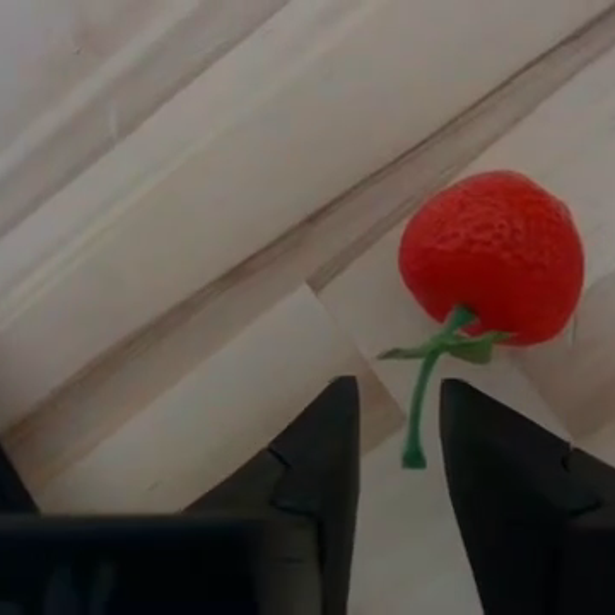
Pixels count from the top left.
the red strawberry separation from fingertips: 0.037m
